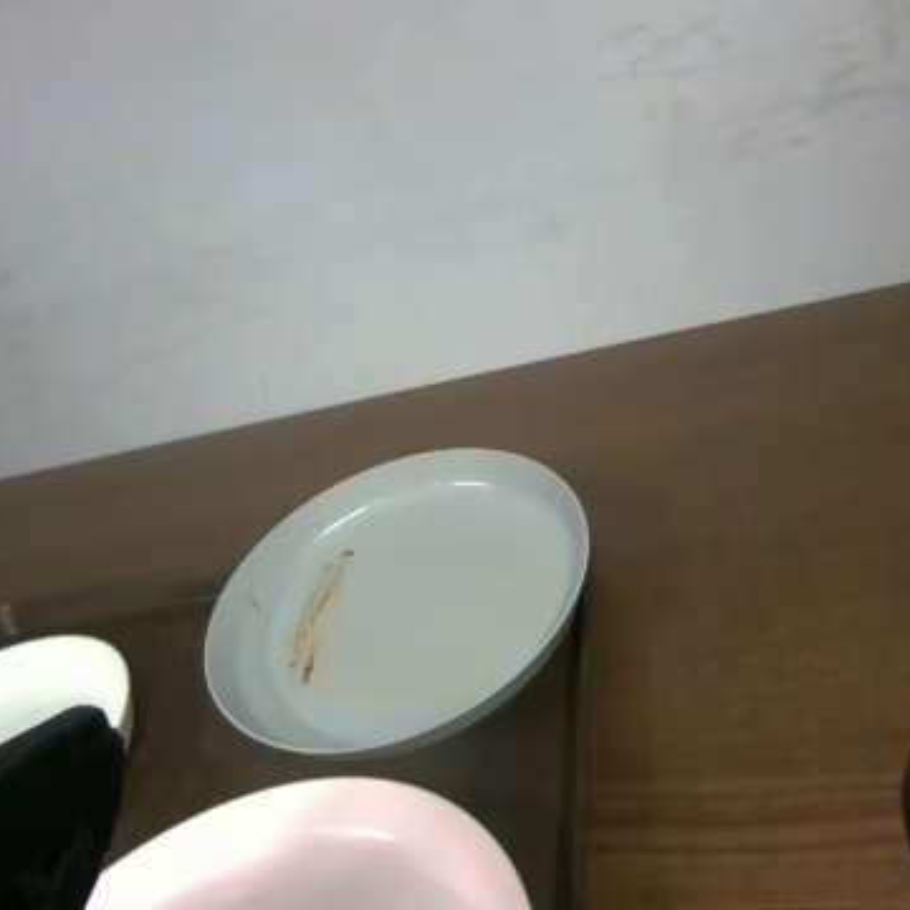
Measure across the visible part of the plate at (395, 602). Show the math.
Actual size ≈ 18.3 cm
Edges: (213, 698), (582, 514)
Size in the image = √((582 - 213)² + (698 - 514)²) = 412 px
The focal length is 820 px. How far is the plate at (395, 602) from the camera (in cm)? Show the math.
Depth = focal length · actual size / size in the image = 820 · 18.3 / 412 = 36.4 cm
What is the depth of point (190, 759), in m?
0.36
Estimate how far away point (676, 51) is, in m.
0.51
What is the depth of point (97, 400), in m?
0.70
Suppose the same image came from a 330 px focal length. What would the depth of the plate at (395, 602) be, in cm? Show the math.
Depth = focal length · actual size / size in the image = 330 · 18.3 / 412 = 14.7 cm
